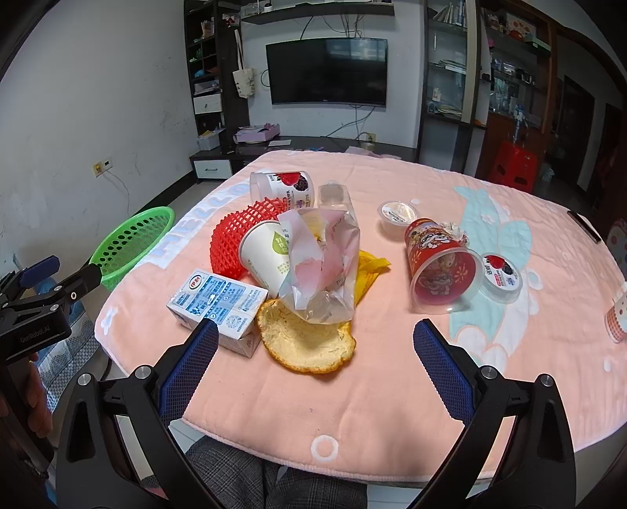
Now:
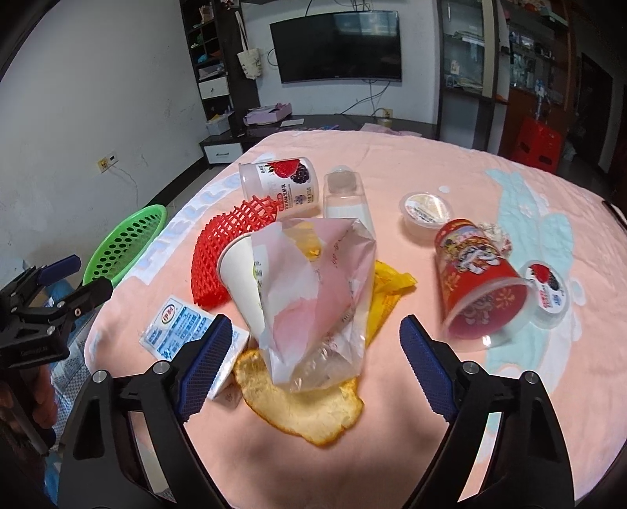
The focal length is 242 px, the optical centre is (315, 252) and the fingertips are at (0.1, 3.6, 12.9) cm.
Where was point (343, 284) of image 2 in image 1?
[338, 256]
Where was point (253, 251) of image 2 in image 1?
[275, 229]
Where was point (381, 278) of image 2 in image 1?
[364, 259]
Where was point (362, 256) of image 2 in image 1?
[350, 239]
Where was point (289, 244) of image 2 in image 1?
[303, 223]
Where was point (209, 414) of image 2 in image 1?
[227, 365]
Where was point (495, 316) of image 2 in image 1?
[454, 288]
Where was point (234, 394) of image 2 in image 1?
[253, 341]
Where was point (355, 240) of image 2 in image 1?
[346, 227]
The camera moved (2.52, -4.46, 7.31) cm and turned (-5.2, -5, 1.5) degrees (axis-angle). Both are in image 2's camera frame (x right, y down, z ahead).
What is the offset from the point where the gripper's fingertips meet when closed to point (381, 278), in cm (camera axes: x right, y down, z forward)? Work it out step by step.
Same point in image 1: (364, 259)
Lens distortion: small
With the camera's turn undone = (364, 259) rotated by (5.2, 5, -1.5) degrees = (386, 235)
Parallax in y = 235 - 278 = -43 px
Pixels from centre = 235 - 252 = -17 px
Depth = (focal length · move down - pixels from centre · move ahead) / parallax = (242 · (-4.46) - (-17) · 7.31) / (-43) = (-1079.32 - (-124.27)) / (-43) = -955.05 / (-43) = 22.2 cm
Right of the camera = (x - centre x) · depth / focal length = (381 - 315) · 22.2 / 242 = 6.1 cm
Down from the camera = (y - centre y) · depth / focal length = (278 - 252) · 22.2 / 242 = 2.4 cm
Offset = (right, down, depth) - fingertips = (6.1, 2.4, 22.2) - (0.1, 3.6, 12.9) = (6.0, -1.2, 9.3) cm
Between the fingers? no
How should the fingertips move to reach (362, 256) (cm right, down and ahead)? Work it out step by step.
Same point in image 1: (350, 239)
Lens distortion: small
With the camera's turn undone = (350, 239) rotated by (5.2, 5, -1.5) degrees = (372, 215)
Parallax in y = 215 - 256 = -41 px
Pixels from centre = 215 - 252 = -37 px
Depth = (focal length · move down - pixels from centre · move ahead) / parallax = (242 · (-4.46) - (-37) · 7.31) / (-41) = (-1079.32 - (-270.47)) / (-41) = -808.85 / (-41) = 19.7 cm
Right of the camera = (x - centre x) · depth / focal length = (362 - 315) · 19.7 / 242 = 3.8 cm
Down from the camera = (y - centre y) · depth / focal length = (256 - 252) · 19.7 / 242 = 0.3 cm
Offset = (right, down, depth) - fingertips = (3.8, 0.3, 19.7) - (0.1, 3.6, 12.9) = (3.7, -3.3, 6.8) cm
Between the fingers? no
